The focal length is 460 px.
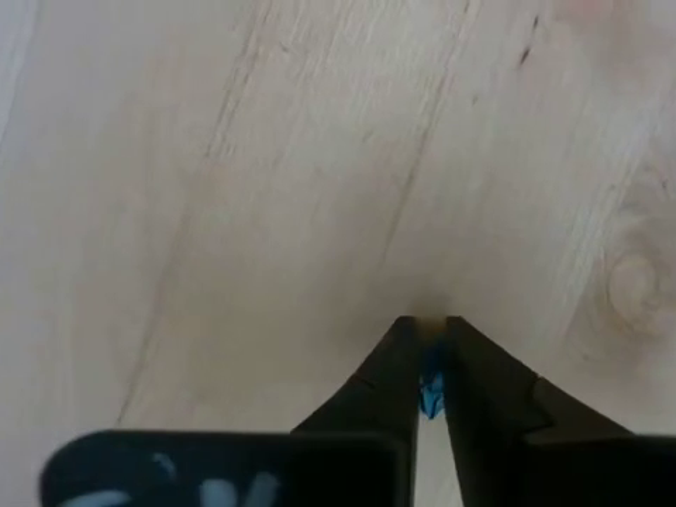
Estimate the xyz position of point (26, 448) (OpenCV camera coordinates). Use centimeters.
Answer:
(-8.0, 5.0, 12.3)

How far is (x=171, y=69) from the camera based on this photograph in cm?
10.9

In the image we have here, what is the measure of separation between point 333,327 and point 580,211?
6.6 cm

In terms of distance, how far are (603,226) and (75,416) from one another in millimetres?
141

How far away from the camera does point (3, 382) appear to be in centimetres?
12.1

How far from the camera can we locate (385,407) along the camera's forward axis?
0.06 m

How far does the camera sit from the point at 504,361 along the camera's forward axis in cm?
7.7

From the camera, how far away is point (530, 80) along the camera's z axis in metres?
0.10

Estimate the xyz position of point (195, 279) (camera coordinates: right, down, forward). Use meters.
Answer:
(-0.035, 0.006, 0.114)

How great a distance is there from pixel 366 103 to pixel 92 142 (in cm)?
6.6

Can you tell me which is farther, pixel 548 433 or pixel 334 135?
pixel 334 135

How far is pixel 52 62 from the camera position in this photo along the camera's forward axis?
111 millimetres

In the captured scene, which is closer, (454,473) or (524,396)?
(524,396)

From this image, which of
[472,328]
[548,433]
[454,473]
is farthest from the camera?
[454,473]

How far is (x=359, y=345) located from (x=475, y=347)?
0.118 ft

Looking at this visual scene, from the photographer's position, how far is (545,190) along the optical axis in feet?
0.34

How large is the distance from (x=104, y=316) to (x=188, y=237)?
2.9 cm

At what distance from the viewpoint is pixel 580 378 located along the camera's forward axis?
0.11 m

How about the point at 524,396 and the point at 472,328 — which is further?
the point at 472,328

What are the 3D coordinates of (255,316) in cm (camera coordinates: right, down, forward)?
(-2.0, 1.5, 11.4)

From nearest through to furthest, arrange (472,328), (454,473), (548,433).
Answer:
(548,433) < (472,328) < (454,473)

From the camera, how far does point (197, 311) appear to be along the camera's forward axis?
0.12 m

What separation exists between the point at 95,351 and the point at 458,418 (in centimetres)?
9.1
